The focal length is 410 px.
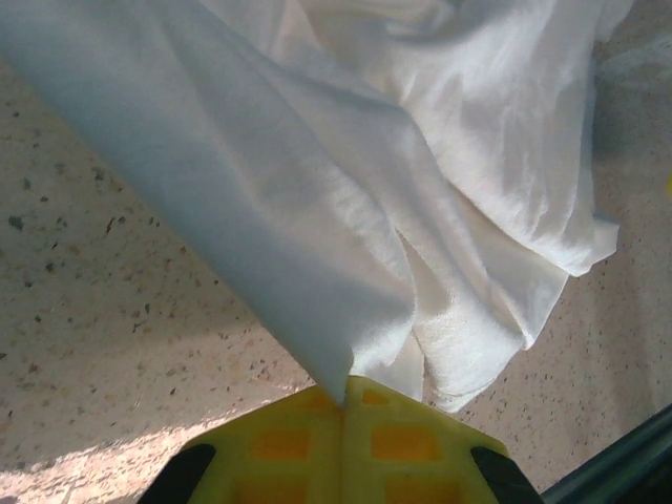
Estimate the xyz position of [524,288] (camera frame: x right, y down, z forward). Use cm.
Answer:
(11.3, 2.2, 24.4)

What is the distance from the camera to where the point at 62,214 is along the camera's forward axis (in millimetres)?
127

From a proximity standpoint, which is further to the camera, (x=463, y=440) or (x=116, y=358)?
(x=116, y=358)

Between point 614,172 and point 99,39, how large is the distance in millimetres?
372

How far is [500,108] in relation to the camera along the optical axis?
0.708 ft

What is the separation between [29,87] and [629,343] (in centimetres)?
43.8

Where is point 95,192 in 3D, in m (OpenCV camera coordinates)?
(-0.078, -0.019, 0.132)

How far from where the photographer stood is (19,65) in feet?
0.389

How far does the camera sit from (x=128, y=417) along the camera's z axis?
13.7 cm

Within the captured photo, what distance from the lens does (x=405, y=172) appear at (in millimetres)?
164

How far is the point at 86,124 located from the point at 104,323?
0.208 feet

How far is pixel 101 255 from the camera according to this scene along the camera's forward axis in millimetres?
133

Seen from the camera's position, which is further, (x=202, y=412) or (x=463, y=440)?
(x=202, y=412)

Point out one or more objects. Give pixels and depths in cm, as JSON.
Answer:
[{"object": "shirt", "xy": [399, 189], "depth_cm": 16.3}]

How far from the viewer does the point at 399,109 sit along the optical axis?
16.6cm

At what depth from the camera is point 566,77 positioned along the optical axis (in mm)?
249

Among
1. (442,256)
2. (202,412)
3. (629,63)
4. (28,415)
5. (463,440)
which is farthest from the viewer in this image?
(629,63)

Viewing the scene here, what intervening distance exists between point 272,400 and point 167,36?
0.136m
